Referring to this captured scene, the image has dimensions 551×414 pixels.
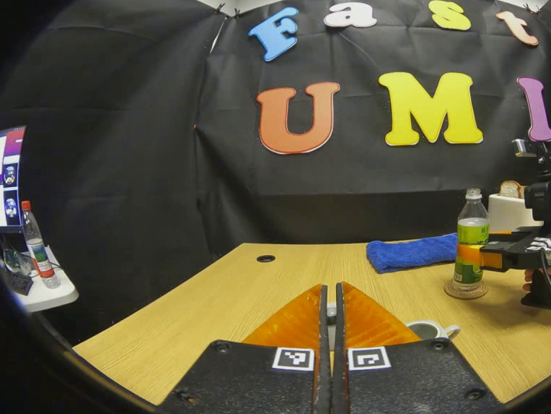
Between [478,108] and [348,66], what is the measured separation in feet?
1.619

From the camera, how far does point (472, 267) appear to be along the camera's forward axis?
271mm

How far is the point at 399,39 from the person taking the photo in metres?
0.540

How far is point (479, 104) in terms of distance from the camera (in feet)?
1.476

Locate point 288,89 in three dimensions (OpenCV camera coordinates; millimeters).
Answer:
(28, -489, 757)

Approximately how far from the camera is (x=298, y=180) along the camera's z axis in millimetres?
749

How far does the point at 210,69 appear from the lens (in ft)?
2.759

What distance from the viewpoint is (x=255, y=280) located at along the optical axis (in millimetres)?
491

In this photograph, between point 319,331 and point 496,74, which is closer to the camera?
point 319,331

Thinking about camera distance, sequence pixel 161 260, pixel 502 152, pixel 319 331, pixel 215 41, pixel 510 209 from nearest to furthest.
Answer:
pixel 319 331 < pixel 510 209 < pixel 502 152 < pixel 161 260 < pixel 215 41

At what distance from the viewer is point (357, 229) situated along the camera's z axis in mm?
691

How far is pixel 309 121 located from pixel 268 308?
2.145 ft

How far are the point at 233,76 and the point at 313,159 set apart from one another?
0.546 m

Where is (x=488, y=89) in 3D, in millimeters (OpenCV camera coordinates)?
(686, -450, 418)

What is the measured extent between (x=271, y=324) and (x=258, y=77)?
3.130 ft

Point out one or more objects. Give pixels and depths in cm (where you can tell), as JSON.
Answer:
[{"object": "coaster", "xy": [466, 295], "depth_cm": 27.1}, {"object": "side shelf", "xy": [37, 291]}, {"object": "bottle", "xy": [472, 237], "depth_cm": 26.9}, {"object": "wooden table", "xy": [214, 302], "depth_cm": 39.5}, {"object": "white teapot", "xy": [434, 329], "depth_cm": 16.5}]

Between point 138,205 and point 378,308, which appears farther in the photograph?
point 138,205

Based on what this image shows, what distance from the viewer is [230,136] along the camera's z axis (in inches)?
32.40
